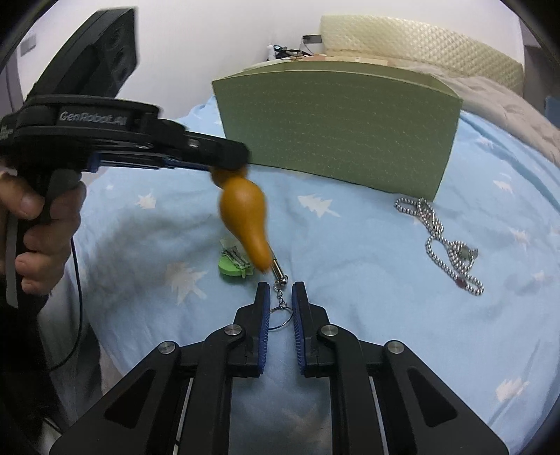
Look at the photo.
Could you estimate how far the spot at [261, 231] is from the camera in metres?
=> 0.121
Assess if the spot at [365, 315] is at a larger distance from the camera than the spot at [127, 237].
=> No
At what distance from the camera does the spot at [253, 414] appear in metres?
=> 0.080
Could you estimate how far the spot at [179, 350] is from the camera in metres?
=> 0.063
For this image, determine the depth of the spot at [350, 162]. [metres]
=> 0.186
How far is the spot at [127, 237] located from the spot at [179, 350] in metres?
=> 0.182
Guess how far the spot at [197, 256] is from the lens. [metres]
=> 0.158
